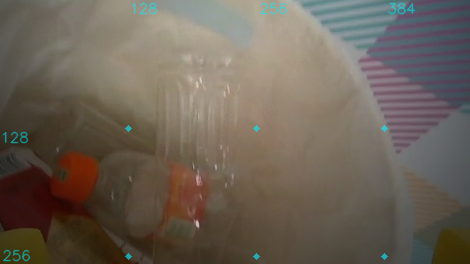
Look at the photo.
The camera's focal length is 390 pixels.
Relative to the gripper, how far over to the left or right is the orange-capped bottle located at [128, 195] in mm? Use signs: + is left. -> +77
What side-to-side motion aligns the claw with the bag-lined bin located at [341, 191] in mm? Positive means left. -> -56
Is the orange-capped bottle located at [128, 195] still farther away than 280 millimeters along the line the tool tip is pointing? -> No.
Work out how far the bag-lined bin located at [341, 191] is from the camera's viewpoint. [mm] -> 208
